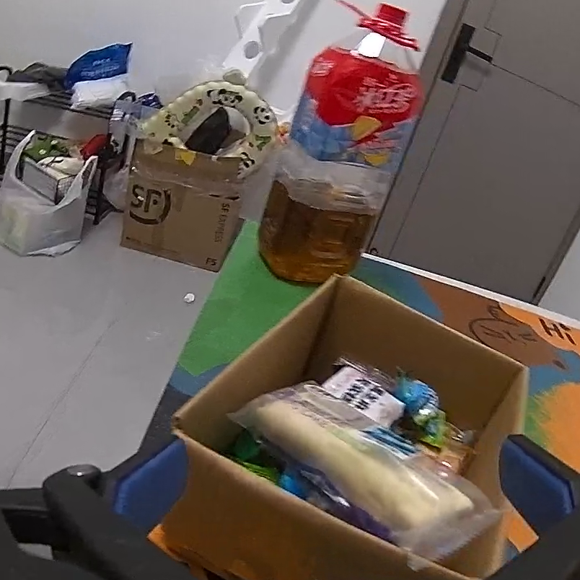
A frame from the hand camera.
What's the minimum gripper opening that fits around the bottle seen at (x=356, y=117)? No need to be exact. Spell it out.
Eleven centimetres.

How far away from the viewer does the cardboard box seen at (x=183, y=211) sit? No need to be exact. Spell it out.
One hundred seventy-four centimetres.

At what distance from the camera does the bottle seen at (x=356, y=117) appear? No need to be exact. Spell it out.
Forty-seven centimetres.

